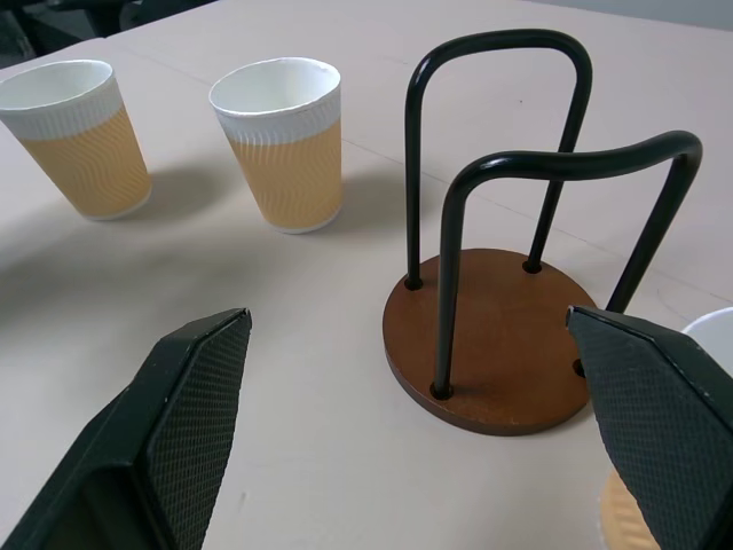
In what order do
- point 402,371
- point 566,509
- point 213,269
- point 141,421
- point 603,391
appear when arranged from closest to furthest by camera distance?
point 141,421
point 603,391
point 566,509
point 402,371
point 213,269

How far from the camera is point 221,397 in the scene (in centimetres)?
8.2

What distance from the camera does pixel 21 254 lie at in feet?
1.00

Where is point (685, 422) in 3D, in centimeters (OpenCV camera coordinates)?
(4.8, 2.2, 6.6)

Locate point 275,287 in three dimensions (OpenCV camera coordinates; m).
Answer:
(-0.049, 0.007, 0.262)

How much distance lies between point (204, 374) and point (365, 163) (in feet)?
0.95

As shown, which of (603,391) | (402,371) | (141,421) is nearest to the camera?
(141,421)

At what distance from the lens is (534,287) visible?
23.5 cm

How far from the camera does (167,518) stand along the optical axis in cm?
6.1

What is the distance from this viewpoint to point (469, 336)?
217 mm

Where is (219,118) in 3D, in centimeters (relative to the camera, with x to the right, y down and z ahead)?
(-7.7, -8.6, 24.8)

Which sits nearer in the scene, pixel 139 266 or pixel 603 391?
pixel 603 391

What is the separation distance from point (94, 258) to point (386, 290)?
0.20 m

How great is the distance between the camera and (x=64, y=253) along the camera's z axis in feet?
0.99

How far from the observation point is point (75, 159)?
283mm

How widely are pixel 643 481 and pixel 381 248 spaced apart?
0.21 metres

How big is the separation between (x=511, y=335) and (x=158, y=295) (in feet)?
0.65

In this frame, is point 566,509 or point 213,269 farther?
point 213,269

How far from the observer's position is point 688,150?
116 millimetres

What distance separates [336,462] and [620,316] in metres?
0.13

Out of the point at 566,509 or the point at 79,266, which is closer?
the point at 566,509

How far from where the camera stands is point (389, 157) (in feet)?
1.13

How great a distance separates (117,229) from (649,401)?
330 mm
